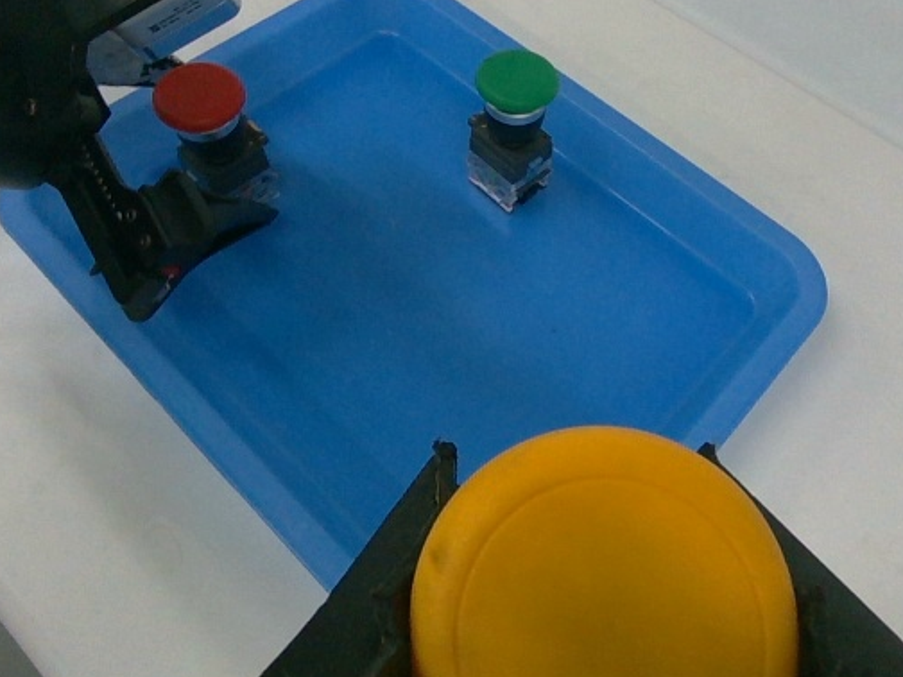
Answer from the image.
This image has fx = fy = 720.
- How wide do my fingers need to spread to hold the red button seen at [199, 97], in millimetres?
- 37 millimetres
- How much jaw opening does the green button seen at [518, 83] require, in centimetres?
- 3.6 centimetres
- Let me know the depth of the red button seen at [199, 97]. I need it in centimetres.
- 30.2 centimetres
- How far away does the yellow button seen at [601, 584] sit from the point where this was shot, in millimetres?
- 69 millimetres
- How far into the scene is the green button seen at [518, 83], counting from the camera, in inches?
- 12.6 inches
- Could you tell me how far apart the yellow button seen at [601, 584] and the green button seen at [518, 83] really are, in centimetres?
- 28.3 centimetres
